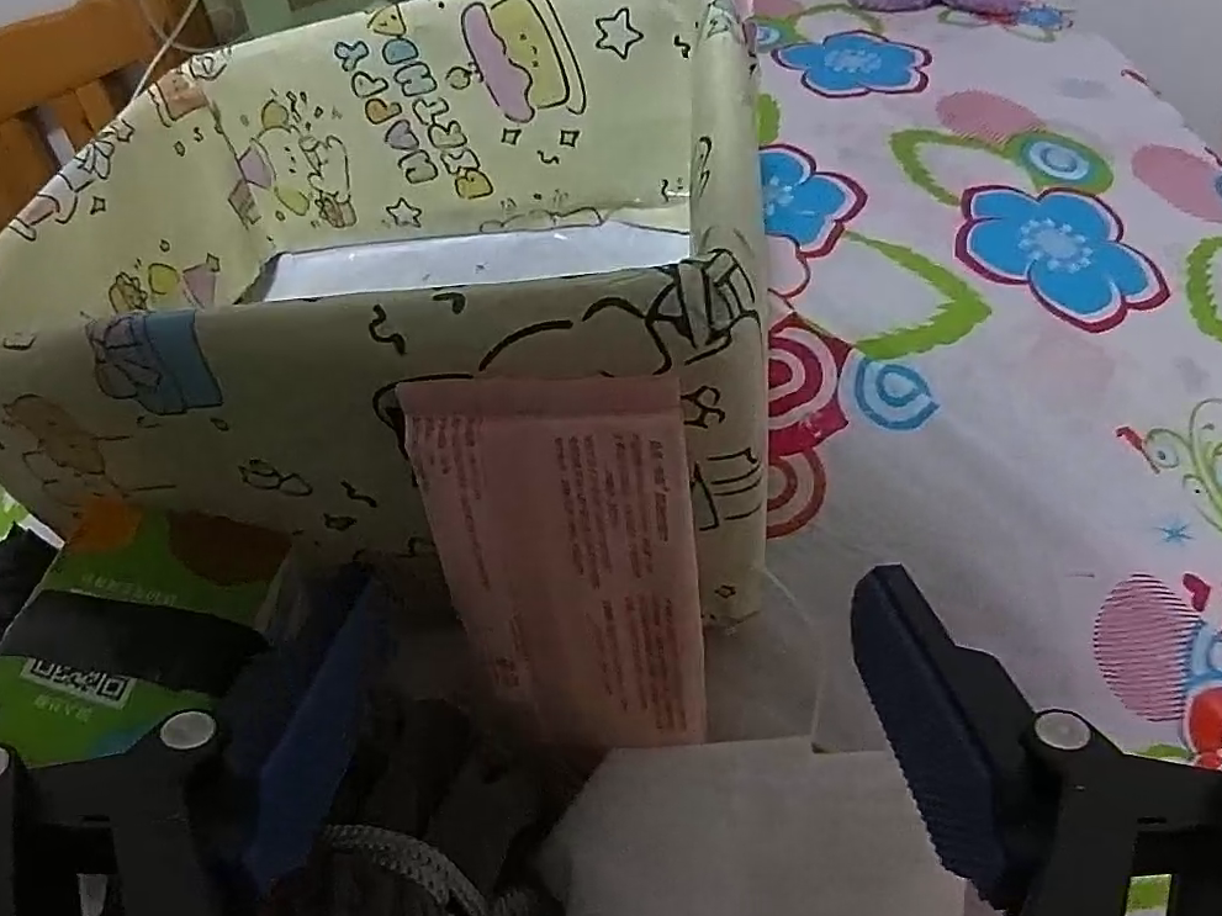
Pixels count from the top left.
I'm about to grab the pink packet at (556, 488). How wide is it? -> 0.039 m
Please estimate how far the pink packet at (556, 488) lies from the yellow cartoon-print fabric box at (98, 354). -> 0.082 m
